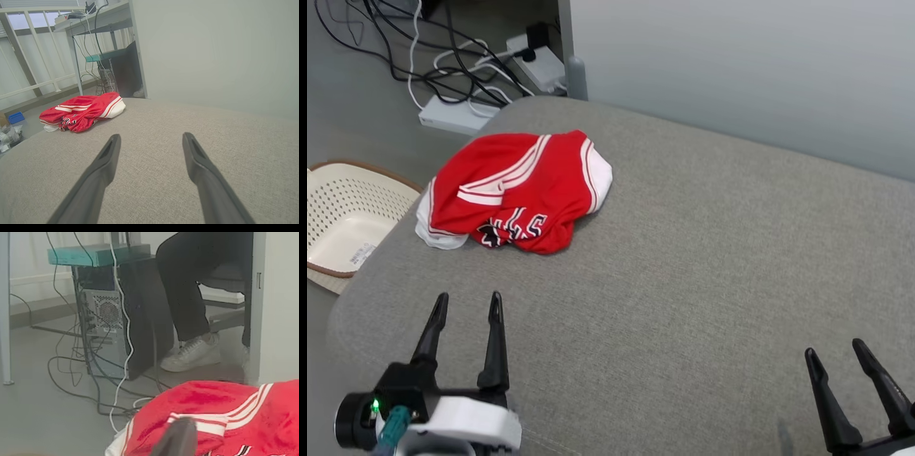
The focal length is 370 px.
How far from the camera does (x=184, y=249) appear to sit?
166.1 centimetres

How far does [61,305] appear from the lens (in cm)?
295.4

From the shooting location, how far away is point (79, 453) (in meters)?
1.224

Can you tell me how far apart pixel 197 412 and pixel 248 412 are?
0.056m

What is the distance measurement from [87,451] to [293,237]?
0.877 m

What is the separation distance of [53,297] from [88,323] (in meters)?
1.483

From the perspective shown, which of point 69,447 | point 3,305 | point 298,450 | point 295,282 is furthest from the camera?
point 3,305

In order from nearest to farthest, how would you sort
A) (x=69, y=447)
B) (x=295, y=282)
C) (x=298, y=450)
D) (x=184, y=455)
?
(x=184, y=455) < (x=298, y=450) < (x=295, y=282) < (x=69, y=447)

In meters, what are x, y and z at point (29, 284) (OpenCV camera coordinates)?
(-0.747, -0.374, 2.872)

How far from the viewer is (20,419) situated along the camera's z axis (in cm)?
149.3

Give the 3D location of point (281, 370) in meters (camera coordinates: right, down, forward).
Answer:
(0.306, 0.058, 0.857)

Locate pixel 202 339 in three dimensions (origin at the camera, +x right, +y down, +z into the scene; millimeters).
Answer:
(244, -26, 1828)

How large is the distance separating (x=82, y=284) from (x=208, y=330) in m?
0.584

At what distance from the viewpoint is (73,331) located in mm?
2564

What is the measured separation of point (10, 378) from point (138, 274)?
70.5cm

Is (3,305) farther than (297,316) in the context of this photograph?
Yes

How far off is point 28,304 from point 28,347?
0.629 meters

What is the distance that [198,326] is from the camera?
1.811 metres

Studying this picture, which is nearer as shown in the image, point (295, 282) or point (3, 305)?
point (295, 282)

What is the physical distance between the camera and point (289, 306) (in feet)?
2.640

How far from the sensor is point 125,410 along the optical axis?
57.13 inches

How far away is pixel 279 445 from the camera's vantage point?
327mm
